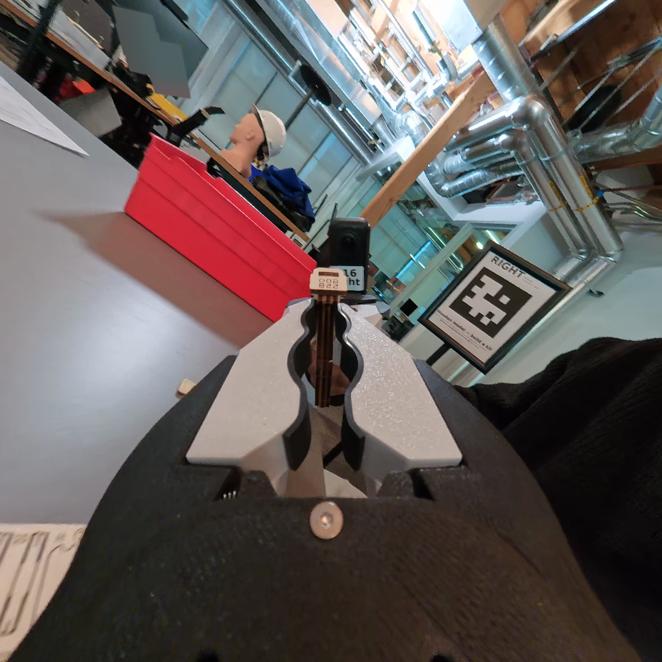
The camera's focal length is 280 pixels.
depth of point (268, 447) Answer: 6.7 centimeters.
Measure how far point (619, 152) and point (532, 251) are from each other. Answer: 103.0 centimeters.
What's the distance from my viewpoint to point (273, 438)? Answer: 6.8 centimeters.
